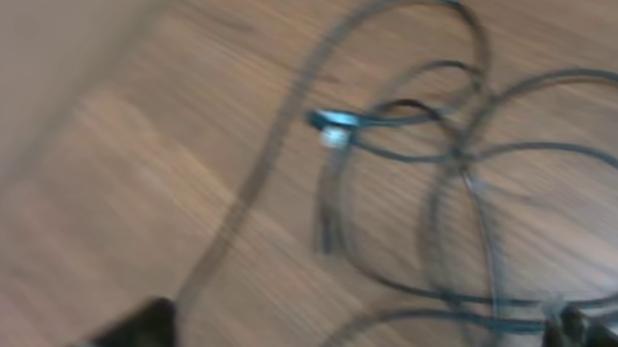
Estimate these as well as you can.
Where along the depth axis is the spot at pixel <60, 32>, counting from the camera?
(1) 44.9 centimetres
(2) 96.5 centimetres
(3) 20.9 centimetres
1
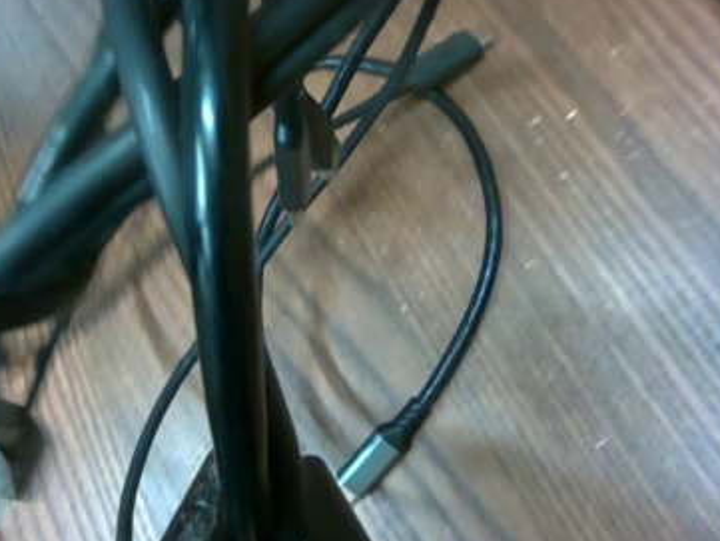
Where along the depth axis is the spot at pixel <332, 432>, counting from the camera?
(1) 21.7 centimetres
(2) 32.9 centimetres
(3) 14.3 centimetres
1
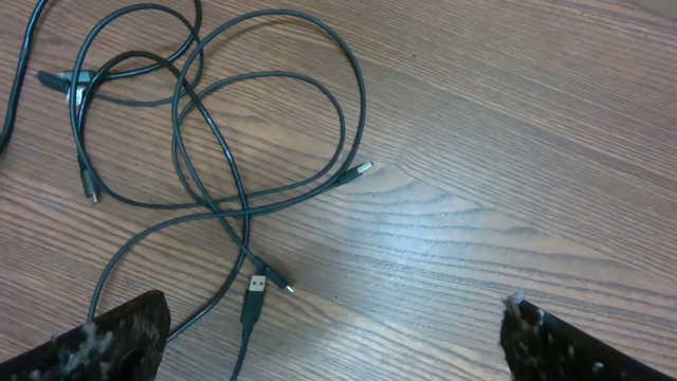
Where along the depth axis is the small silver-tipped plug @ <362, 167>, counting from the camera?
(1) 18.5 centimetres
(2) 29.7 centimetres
2
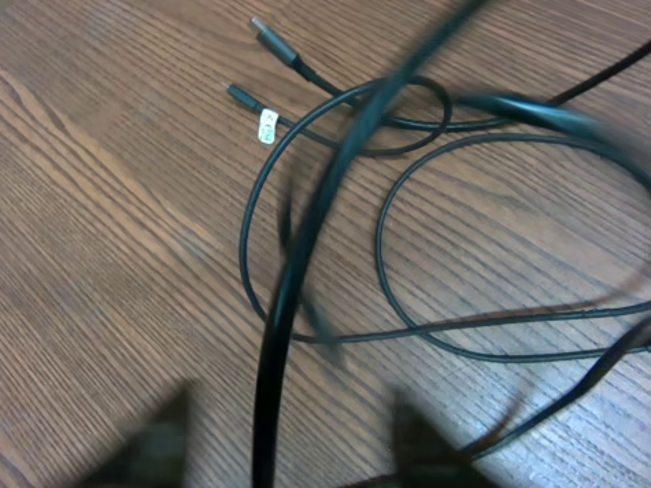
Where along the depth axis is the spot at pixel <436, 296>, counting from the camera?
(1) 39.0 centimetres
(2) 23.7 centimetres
2
